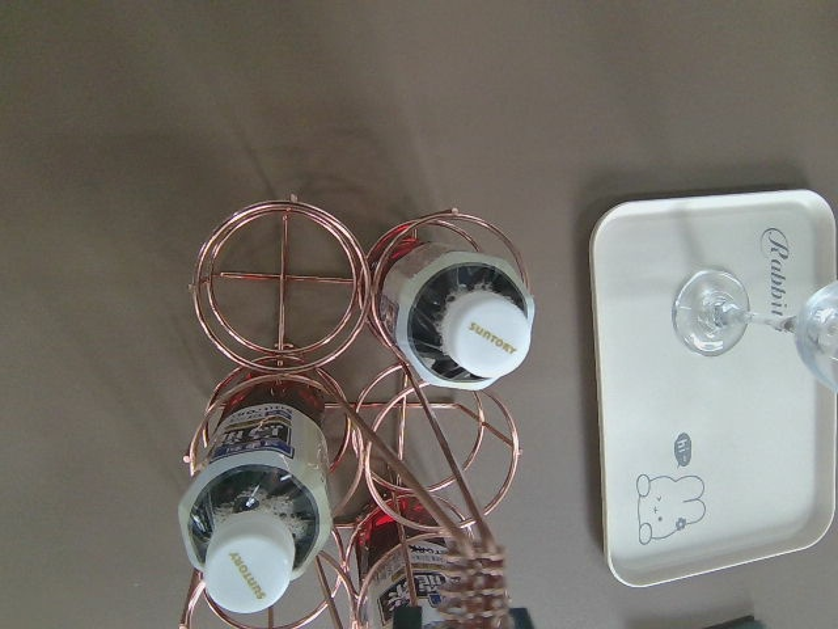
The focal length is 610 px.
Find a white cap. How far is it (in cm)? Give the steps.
Location: (249, 564)
Edges: (207, 554), (291, 569)
Size in pixels = sqrt((291 - 207)**2 + (569 - 554)**2) = 85 px
Actual size ~ 2.9 cm
Depth = focal length * actual size / size in pixels = 610 * 2.9 / 85 = 20.8 cm
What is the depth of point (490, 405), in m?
0.46
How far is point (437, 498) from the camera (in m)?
0.45
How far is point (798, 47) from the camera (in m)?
0.49
